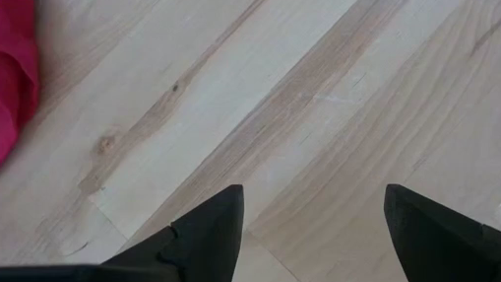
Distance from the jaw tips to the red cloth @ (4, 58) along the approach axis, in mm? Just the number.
90
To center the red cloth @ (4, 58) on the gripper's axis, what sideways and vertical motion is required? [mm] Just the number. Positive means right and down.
-173, -41
